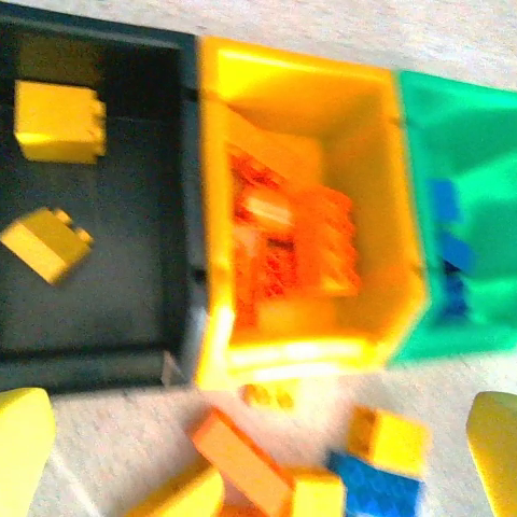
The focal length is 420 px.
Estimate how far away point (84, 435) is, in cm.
23.4
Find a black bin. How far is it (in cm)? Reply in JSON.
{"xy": [59, 372], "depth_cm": 19.9}
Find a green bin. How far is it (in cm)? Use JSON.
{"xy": [494, 323], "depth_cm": 29.4}
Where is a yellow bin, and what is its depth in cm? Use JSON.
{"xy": [296, 355], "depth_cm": 23.9}
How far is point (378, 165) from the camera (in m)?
0.253
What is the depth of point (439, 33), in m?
0.384
